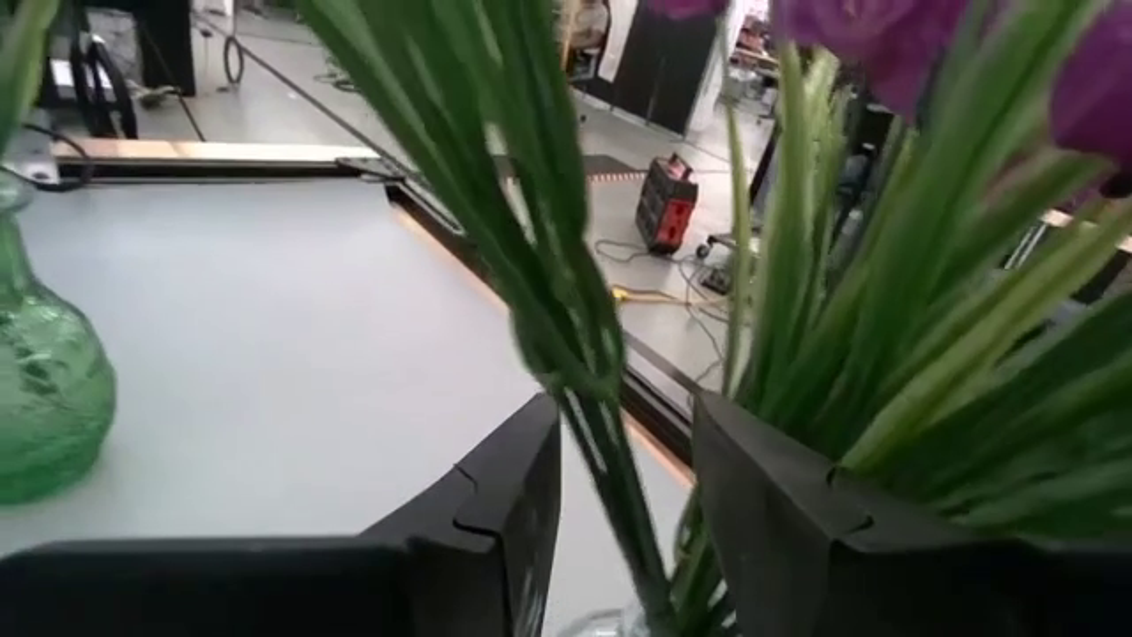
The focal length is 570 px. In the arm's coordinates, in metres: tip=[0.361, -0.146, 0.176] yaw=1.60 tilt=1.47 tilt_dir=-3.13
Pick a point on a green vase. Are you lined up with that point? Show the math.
Green vase: at (57, 372)
Going straight down, the gripper lands: below the picture
Offset right in the picture ≈ -0.206 m
Offset up in the picture ≈ 0.108 m
Picture right, in the arm's axes = (cos(yaw), sin(yaw)) = (cos(1.60), sin(1.60)) = (-0.029, 1.000)
Picture up, in the arm's axes = (-sin(yaw), cos(yaw)) = (-1.000, -0.029)
Move = offset right · picture right + offset up · picture up = -0.206 · (-0.029, 1.000) + 0.108 · (-1.000, -0.029) = (-0.102, -0.209) m
New position = tip + move = (0.361, -0.146) + (-0.102, -0.209) = (0.259, -0.355) m
Length of the move = √((-0.102)² + (-0.209)²) = 0.233 m
Lined up (within 0.02 m)? 0.233 ≥ 0.02, so no
